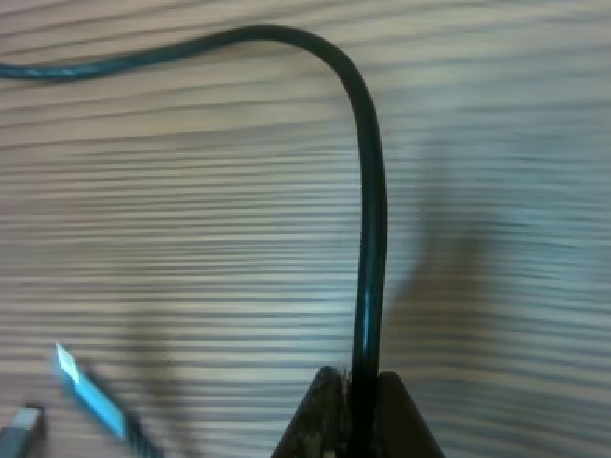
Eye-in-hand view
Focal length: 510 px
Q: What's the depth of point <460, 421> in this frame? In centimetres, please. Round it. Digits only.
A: 15
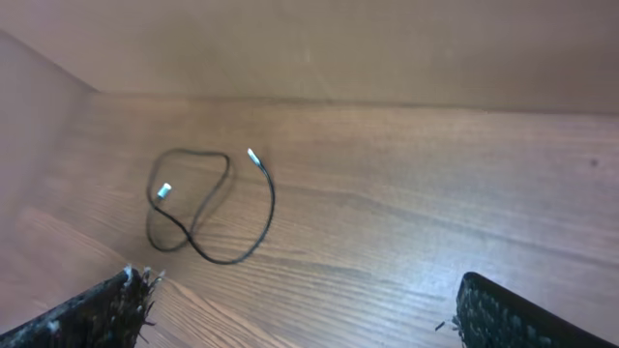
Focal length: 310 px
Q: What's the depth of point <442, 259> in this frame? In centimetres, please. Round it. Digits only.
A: 38
